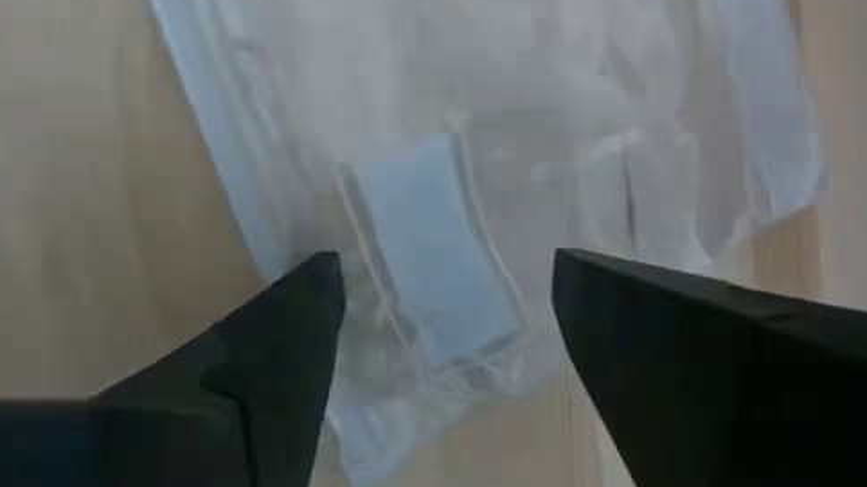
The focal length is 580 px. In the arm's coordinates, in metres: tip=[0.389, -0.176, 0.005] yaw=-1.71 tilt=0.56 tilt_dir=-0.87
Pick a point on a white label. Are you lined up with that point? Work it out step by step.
White label: pixel (430, 250)
Spot straight below the gripper: (445, 271)
Offset right in the image ~ 0.003 m
Offset up in the image ~ 0.003 m
Image right, in the arm's axes = (cos(yaw), sin(yaw)) = (cos(-1.71), sin(-1.71)) = (-0.139, -0.990)
Image up, in the arm's axes = (-sin(yaw), cos(yaw)) = (0.990, -0.139)
Move = offset right * image right + offset up * image up = 0.003 * (-0.139, -0.990) + 0.003 * (0.990, -0.139) = (0.003, -0.003) m
Target = tip + move = (0.389, -0.176) + (0.003, -0.003) = (0.392, -0.179) m
Length of the move = sqrt(0.003**2 + (-0.003)**2) = 0.004 m
Lined up (within 0.02 m)? 0.004 < 0.02, so yes
